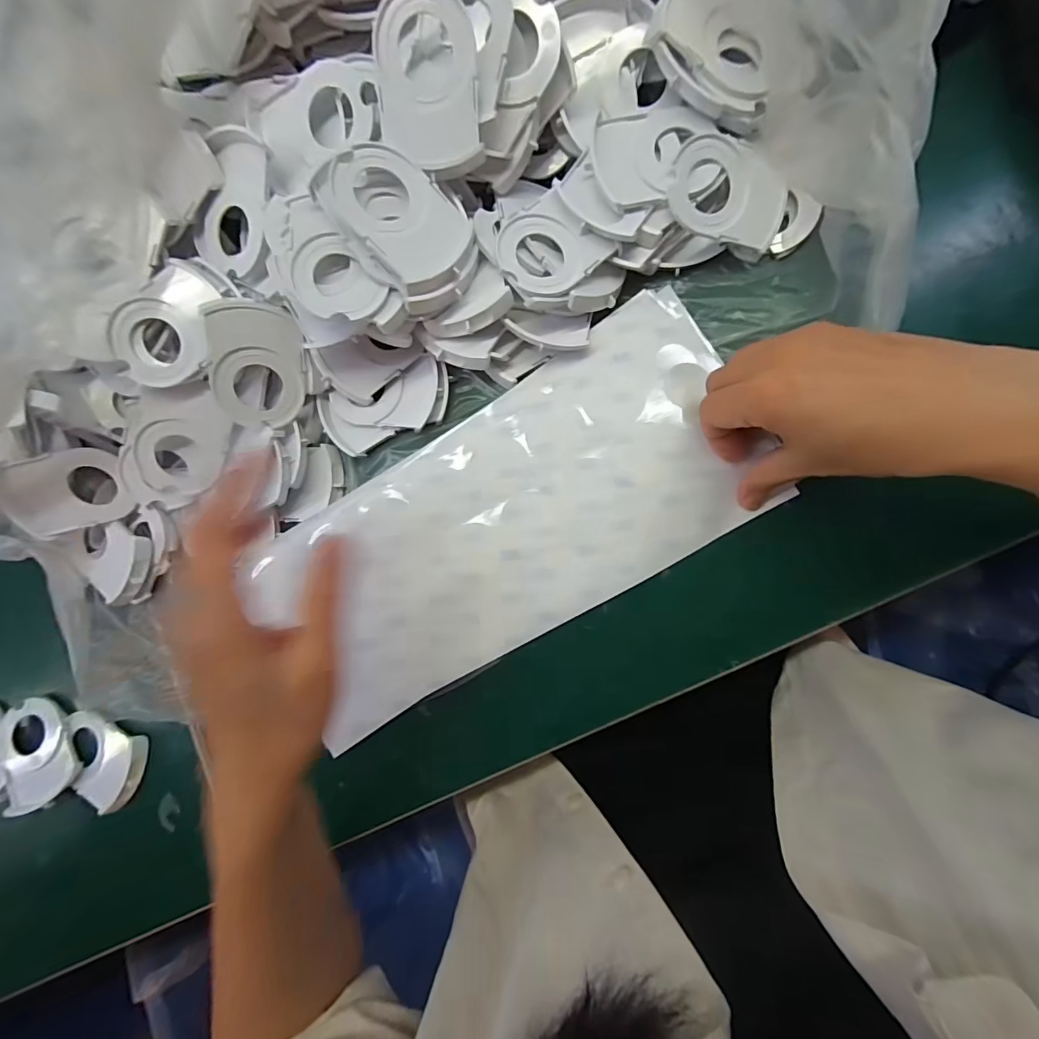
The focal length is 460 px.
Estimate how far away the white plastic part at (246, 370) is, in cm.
30.1
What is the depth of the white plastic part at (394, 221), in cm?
25.5
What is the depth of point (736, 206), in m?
0.27
